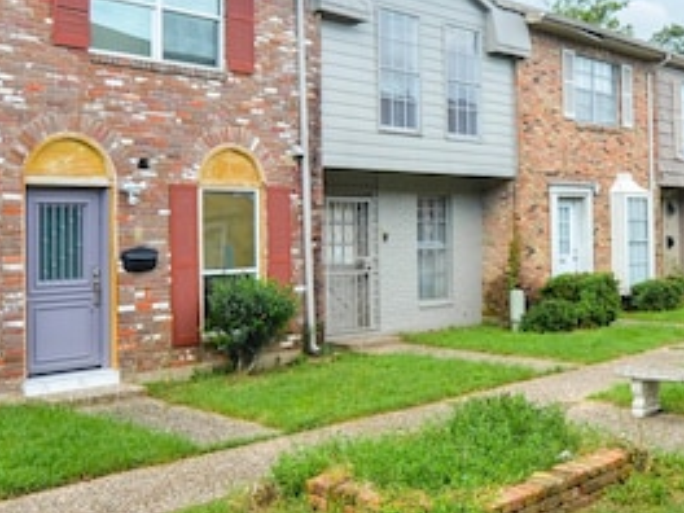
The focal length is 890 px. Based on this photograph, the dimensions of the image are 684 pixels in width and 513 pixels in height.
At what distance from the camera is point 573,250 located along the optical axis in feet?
54.7

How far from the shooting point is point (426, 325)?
50.1 feet

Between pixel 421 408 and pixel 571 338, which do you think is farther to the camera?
pixel 571 338

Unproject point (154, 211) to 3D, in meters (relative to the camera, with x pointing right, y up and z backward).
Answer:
(-2.16, 0.56, -10.81)

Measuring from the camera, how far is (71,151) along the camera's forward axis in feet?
33.5

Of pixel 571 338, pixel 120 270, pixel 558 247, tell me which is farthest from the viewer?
pixel 558 247

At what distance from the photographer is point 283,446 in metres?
7.67

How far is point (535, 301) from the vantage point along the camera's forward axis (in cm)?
1562

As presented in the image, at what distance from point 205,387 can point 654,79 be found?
12.8m

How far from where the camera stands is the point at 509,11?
1526cm

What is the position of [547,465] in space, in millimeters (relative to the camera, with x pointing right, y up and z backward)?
(1355, -1355, -5817)

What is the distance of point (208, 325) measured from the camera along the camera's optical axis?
11.2 meters

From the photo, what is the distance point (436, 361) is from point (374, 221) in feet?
11.9

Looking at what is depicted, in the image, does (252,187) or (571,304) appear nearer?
(252,187)

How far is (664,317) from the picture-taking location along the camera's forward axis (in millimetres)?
15982

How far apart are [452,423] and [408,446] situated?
627 millimetres

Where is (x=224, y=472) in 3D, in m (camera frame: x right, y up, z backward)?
(-0.84, -1.59, -6.97)

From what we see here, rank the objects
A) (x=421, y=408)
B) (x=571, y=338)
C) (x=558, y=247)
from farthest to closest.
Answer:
(x=558, y=247), (x=571, y=338), (x=421, y=408)

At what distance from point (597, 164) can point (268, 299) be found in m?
8.65

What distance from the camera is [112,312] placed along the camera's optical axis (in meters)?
10.6

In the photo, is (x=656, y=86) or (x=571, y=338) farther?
(x=656, y=86)

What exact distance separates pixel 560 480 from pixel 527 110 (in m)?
11.2

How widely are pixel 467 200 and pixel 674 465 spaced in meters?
10.00
